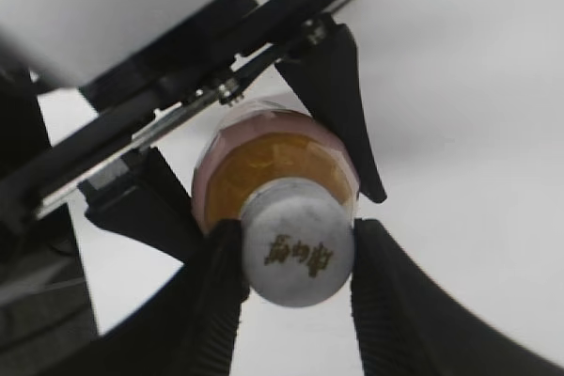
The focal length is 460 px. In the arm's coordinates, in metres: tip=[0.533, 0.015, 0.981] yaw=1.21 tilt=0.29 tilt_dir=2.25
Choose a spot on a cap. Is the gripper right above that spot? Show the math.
Cap: at (296, 253)
Going straight down, the gripper lands at: (298, 255)
Error right in the image: about -0.002 m
Error up in the image: about 0.003 m
Image right, in the arm's axes = (cos(yaw), sin(yaw)) = (cos(1.21), sin(1.21)) = (0.353, 0.936)
Image up, in the arm's axes = (-sin(yaw), cos(yaw)) = (-0.936, 0.353)
Move = error right * image right + error up * image up = -0.002 * (0.353, 0.936) + 0.003 * (-0.936, 0.353) = (-0.004, -0.001) m
Target = tip + move = (0.533, 0.015) + (-0.004, -0.001) = (0.529, 0.014) m
Length of the move = sqrt((-0.004)^2 + (-0.001)^2) = 0.004 m
Lined up (within 0.02 m)? 0.004 < 0.02, so yes
